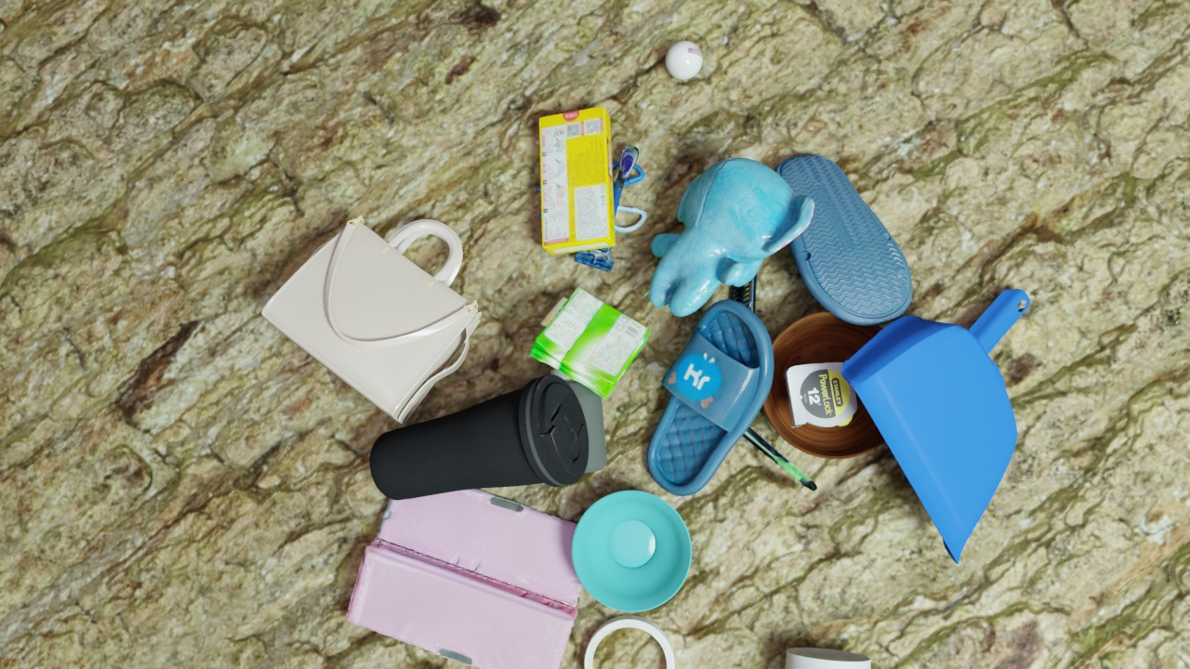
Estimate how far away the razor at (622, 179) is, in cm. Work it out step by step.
Opposite edges: (638, 148), (587, 266)
Physical size across the view ≈ 13.9 cm
Apparent size = √((638 − 587)² + (266 − 148)²) = 129 px
Focal length ≈ 850 px
Depth = focal length × physical size / apparent size = 850 × 13.9 / 129 = 91.6 cm
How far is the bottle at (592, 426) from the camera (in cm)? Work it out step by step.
Opposite edges: (557, 370), (592, 473)
Physical size across the view ≈ 11.4 cm
Apparent size = √((592 − 557)² + (473 − 370)²) = 109 px
Depth = focal length × physical size / apparent size = 850 × 11.4 / 109 = 88.9 cm
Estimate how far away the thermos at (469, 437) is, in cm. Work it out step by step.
Opposite edges: (370, 451), (588, 433)
Physical size across the view ≈ 21.7 cm
Apparent size = √((588 − 370)² + (451 − 433)²) = 219 px
Depth = focal length × physical size / apparent size = 850 × 21.7 / 219 = 84.2 cm
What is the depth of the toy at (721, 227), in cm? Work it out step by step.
Opposite edges: (649, 301), (784, 179)
Physical size across the view ≈ 18.3 cm
Apparent size = √((784 − 649)² + (301 − 179)²) = 182 px
Depth = focal length × physical size / apparent size = 850 × 18.3 / 182 = 85.5 cm
